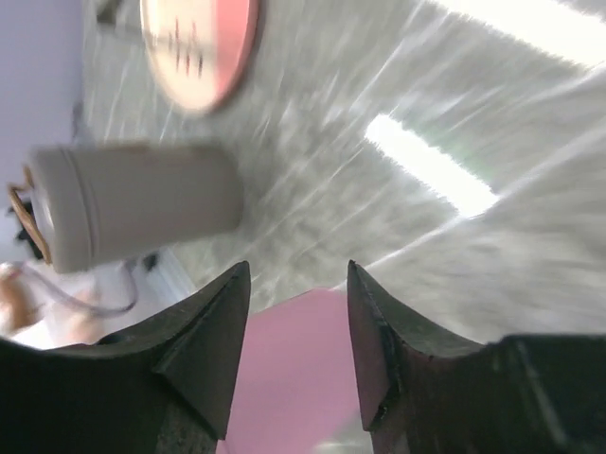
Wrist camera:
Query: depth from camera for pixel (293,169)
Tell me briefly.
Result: Pixel (293,169) has a depth from the camera of 31.8 cm.
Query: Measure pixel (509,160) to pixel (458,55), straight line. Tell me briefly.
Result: The Euclidean distance from pixel (509,160) to pixel (458,55) measures 6.5 cm.
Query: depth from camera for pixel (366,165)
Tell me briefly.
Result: The camera is separated from pixel (366,165) by 26.2 cm.
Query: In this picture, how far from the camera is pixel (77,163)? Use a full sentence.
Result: In this image, the depth of pixel (77,163) is roughly 28.2 cm.
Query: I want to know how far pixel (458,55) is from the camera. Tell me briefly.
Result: The camera's distance to pixel (458,55) comes out to 20.4 cm.
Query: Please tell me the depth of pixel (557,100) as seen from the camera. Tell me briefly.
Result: The camera is separated from pixel (557,100) by 17.6 cm.
